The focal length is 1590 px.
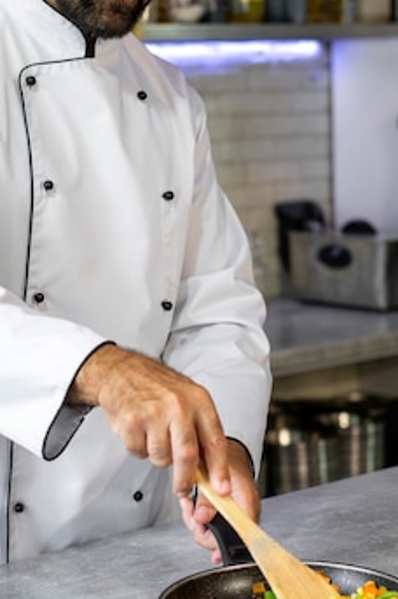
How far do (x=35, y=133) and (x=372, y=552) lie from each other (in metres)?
0.84

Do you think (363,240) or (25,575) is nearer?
(25,575)

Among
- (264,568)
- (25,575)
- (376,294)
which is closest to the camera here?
(264,568)

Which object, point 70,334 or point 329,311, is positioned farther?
point 329,311

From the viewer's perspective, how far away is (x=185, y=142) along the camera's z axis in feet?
8.84

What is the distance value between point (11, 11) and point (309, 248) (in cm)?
259

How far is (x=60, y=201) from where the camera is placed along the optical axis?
97.3 inches

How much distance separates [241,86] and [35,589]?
3.21 m

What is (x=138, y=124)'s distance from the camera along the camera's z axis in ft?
8.65

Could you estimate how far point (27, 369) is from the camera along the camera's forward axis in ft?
6.41

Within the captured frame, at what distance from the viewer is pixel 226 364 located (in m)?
2.48

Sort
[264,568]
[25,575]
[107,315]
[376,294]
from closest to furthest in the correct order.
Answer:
[264,568]
[25,575]
[107,315]
[376,294]

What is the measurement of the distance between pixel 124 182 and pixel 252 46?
8.56 feet

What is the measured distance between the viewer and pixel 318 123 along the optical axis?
532cm

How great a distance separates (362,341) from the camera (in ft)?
14.7

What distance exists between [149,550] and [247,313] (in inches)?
21.3

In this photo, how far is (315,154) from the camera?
17.5 feet

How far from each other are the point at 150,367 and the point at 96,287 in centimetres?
68

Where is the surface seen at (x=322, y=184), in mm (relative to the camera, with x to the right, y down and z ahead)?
(415, -388, 5360)

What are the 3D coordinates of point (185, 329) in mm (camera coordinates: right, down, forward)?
(-22, 49, 2644)

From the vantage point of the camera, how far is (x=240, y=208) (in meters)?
5.07

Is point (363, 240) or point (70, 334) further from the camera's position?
point (363, 240)

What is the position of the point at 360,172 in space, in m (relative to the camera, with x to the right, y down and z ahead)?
(0.54, -0.42, 5.28)
